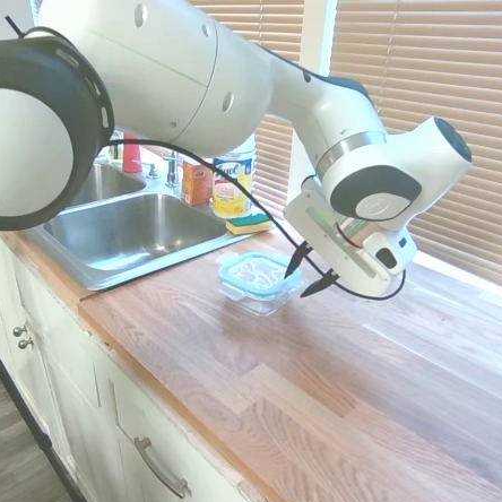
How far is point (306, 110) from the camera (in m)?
0.527
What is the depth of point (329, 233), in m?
0.662
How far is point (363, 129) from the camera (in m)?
0.496
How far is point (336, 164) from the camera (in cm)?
49.5
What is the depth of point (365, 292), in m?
0.662
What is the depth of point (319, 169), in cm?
52.1
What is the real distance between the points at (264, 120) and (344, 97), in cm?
19.9
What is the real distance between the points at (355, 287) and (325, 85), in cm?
29.8
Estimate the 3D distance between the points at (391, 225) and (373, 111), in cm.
14.6
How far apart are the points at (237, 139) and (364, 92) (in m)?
0.265
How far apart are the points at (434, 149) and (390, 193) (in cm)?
7.1
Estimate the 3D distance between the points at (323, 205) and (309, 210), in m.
0.030
